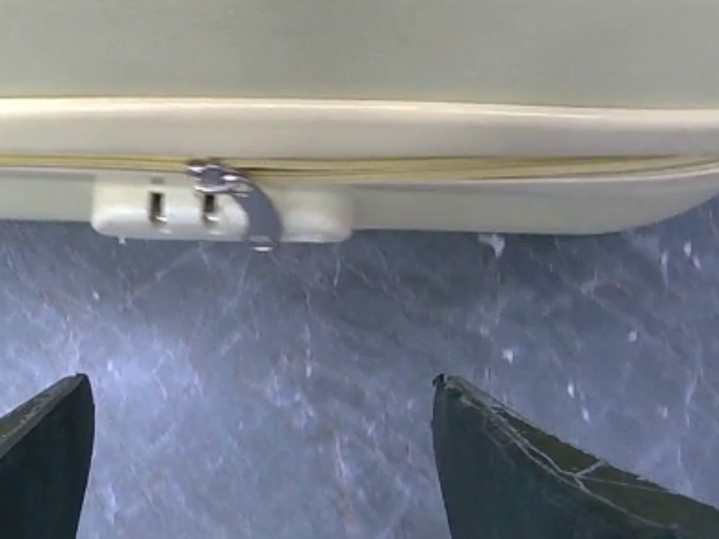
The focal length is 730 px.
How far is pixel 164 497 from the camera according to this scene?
0.891ft

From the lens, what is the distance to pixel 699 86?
136 millimetres

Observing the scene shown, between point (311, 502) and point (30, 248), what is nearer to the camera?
point (311, 502)

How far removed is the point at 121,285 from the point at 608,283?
19.8 cm

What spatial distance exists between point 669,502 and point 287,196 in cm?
11.0

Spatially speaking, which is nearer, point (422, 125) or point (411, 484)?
point (422, 125)

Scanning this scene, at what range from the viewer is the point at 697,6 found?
4.70 inches

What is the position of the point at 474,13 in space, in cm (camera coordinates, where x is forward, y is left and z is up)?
(12.0, -1.8, 4.0)

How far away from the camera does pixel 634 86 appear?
5.34 inches

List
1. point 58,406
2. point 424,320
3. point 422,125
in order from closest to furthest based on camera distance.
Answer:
point 58,406 → point 422,125 → point 424,320

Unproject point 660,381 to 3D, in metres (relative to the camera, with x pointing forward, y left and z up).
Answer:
(0.291, -0.114, -0.044)

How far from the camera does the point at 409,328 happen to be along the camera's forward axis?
0.294m

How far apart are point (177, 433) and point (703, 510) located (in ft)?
0.740

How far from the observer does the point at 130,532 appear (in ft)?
0.878

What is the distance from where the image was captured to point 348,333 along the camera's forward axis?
0.293 meters

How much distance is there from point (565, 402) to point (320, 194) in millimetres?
159

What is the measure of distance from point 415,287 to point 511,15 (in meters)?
0.185

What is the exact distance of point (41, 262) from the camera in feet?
0.977

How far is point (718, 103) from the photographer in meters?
0.141

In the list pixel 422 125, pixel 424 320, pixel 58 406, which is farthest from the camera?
pixel 424 320

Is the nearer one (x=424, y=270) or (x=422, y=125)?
(x=422, y=125)

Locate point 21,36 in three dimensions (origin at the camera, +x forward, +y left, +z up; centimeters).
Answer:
(12.3, 5.9, 4.1)

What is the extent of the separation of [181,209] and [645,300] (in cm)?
20.1
